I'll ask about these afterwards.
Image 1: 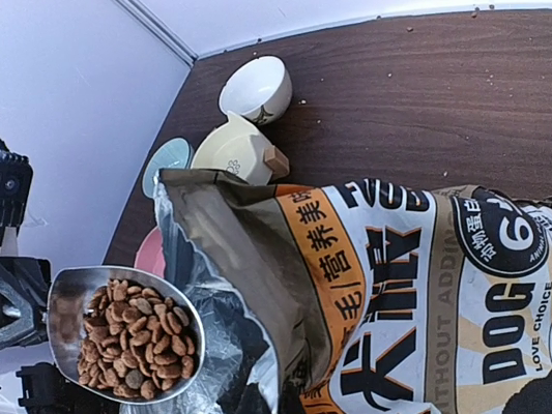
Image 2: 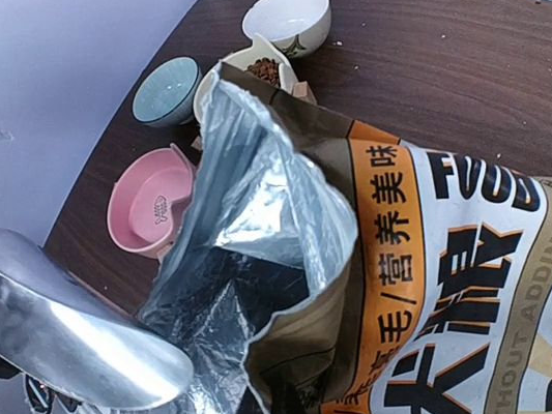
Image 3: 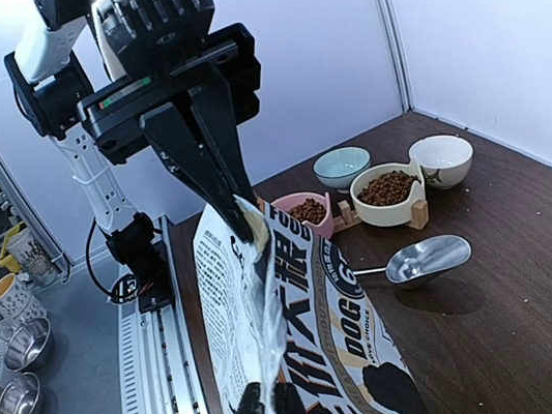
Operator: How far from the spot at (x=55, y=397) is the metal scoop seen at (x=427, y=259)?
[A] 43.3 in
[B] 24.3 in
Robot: [B]
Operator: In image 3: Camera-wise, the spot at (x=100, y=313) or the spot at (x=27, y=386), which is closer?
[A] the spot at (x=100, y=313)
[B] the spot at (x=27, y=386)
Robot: [B]
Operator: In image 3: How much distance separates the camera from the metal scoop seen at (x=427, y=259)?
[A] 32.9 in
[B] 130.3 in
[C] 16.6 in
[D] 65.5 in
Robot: [C]
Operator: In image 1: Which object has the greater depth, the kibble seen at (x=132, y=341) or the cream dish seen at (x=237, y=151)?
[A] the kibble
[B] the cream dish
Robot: [B]
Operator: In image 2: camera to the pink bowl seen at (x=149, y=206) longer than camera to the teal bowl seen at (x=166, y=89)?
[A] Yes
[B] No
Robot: [B]
